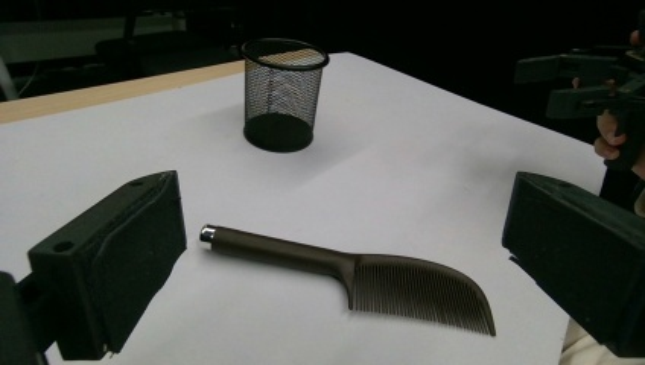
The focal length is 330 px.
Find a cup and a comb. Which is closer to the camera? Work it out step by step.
Cup: at (283, 111), depth: about 34.0 cm
Comb: at (397, 285), depth: about 24.3 cm
Depths: 24.3 < 34.0
Answer: comb
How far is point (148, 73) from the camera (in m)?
0.979
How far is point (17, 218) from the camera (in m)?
0.246
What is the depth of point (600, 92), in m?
0.270
